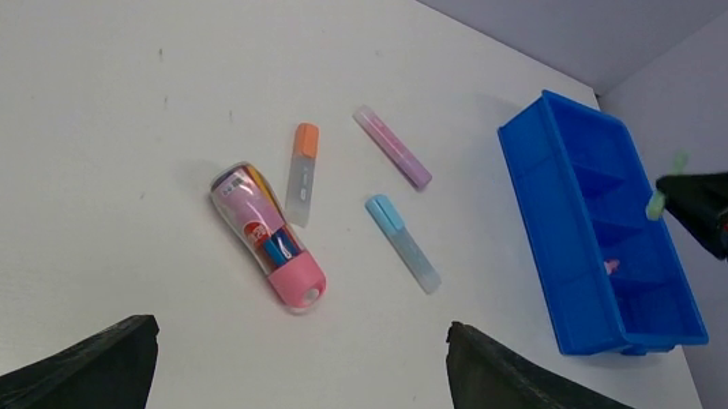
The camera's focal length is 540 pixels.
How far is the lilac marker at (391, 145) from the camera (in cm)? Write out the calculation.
Physical size ≈ 11.7 cm
Edges: (358, 108), (425, 183)
Apparent size = √((425 - 358)² + (183 - 108)²) = 101 px
Depth = focal length · physical size / apparent size = 540 · 11.7 / 101 = 62.6 cm
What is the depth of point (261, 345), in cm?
44.7
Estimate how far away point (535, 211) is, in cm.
69.7
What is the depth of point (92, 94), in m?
0.45
